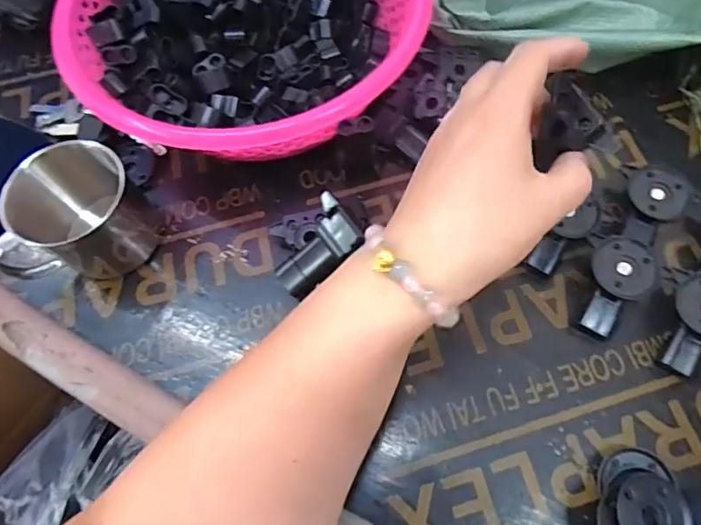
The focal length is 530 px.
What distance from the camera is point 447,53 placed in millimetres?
403

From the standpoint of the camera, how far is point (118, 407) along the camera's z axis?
13.86 inches

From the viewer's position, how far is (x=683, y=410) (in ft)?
1.09

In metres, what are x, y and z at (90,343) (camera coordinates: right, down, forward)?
(-0.174, 0.053, 0.372)

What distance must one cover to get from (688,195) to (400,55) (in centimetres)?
22.3

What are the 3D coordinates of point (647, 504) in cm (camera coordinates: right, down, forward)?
(16.4, 13.2, 29.3)

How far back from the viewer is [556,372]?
0.35 meters

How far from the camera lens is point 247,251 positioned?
1.299 feet

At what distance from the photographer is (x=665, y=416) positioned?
332 mm

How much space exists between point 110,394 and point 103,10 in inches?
10.85

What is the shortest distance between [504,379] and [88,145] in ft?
1.00

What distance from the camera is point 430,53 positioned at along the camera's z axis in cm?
42.3

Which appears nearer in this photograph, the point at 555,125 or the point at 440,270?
the point at 440,270

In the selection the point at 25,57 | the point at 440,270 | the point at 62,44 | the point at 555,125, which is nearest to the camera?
the point at 440,270

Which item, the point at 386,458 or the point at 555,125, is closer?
the point at 555,125

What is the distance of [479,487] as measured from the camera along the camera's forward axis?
0.33m

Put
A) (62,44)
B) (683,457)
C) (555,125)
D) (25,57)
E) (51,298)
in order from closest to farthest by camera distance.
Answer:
(555,125), (683,457), (62,44), (51,298), (25,57)

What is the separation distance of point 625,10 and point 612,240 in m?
0.19

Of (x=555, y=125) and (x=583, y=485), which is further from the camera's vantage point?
(x=583, y=485)

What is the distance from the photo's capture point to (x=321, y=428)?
262 mm

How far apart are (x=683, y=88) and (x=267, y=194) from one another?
0.35 metres

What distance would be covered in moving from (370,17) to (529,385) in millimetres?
314

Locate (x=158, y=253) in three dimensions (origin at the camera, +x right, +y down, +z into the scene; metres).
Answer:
(-0.141, -0.008, 0.400)
